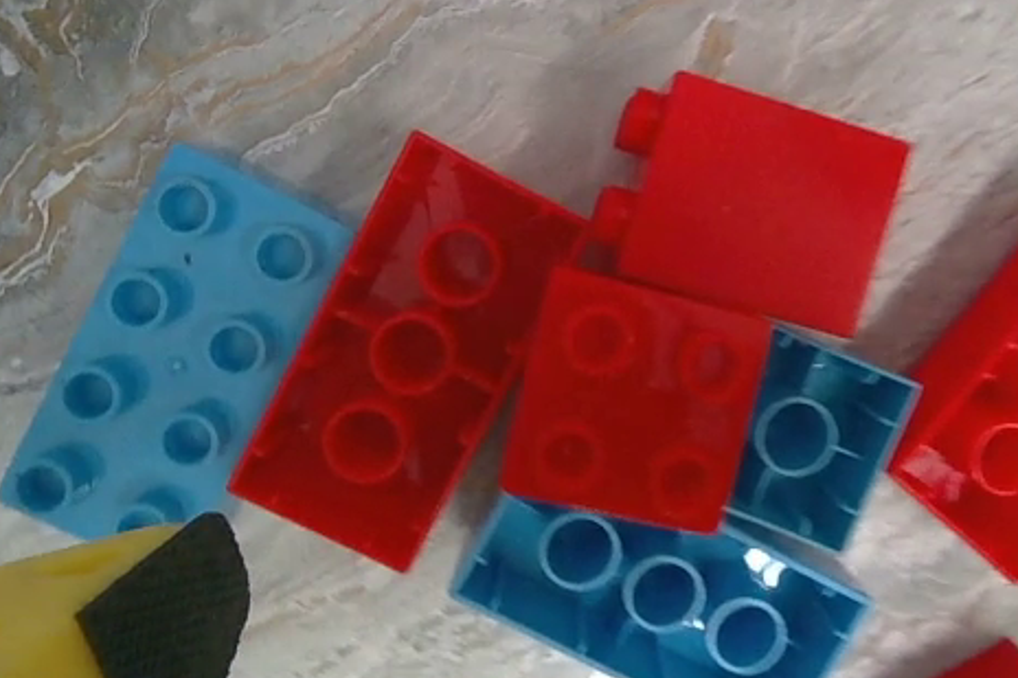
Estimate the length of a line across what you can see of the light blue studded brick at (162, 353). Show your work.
True size ≈ 3.1 cm
Edges: (85, 314), (266, 405)
Size in pixels = √((266 - 85)² + (405 - 314)²) = 203 px
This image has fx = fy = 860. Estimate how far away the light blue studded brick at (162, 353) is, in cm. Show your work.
Distance from the camera = focal length × true size / size in pixels = 860 × 3.1 / 203 = 13.1 cm
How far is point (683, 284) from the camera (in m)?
0.129
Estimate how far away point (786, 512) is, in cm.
14.6
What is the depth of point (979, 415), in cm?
14.8
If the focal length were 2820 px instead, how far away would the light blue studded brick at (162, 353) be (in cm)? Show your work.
Distance from the camera = focal length × true size / size in pixels = 2820 × 3.1 / 203 = 43.1 cm
